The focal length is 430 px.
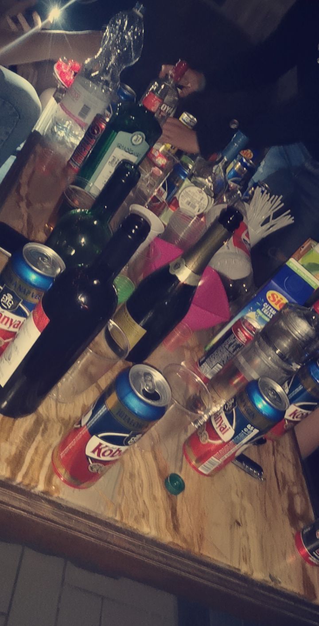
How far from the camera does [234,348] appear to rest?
102 centimetres

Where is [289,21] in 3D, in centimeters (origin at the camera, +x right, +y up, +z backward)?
(68, 152, -226)

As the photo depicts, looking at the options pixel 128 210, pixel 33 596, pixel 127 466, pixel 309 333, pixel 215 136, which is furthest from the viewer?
pixel 215 136

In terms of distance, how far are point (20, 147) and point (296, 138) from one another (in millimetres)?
1375

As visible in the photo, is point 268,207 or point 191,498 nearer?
point 191,498

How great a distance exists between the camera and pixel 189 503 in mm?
841

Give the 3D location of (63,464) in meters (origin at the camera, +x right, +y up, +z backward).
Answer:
(-0.16, -0.24, -0.70)

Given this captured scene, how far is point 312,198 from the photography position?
2.48 metres

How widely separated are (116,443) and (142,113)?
882mm

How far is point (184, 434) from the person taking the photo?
937mm

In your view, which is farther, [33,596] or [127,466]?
[33,596]

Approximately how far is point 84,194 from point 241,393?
2.06 feet

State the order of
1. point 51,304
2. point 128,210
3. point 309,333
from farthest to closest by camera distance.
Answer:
point 128,210 > point 309,333 > point 51,304

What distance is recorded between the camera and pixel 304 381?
1.01m

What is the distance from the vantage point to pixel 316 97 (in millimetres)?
2186

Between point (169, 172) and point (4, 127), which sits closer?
point (4, 127)

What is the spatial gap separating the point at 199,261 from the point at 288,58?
1.96 m

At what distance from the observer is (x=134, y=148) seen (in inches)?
43.1

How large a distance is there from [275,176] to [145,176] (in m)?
1.52

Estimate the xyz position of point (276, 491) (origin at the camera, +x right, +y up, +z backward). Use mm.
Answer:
(277, -423, -1024)

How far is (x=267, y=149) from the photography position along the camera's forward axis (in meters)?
2.28

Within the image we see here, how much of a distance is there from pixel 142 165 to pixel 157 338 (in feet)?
1.87

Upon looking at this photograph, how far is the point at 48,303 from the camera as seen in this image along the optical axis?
24.5 inches
